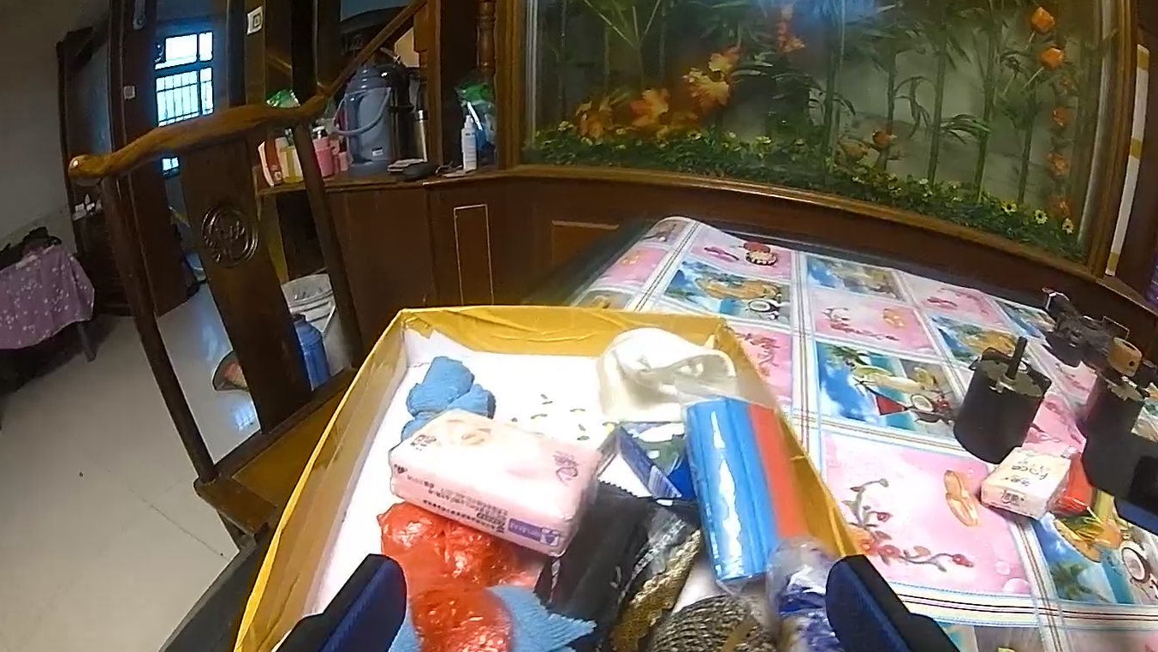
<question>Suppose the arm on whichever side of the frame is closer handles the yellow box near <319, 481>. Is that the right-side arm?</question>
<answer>No.</answer>
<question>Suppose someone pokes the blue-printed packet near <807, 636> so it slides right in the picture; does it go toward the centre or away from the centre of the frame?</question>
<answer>Away from the centre.</answer>
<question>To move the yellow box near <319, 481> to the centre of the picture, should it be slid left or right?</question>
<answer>Right.</answer>
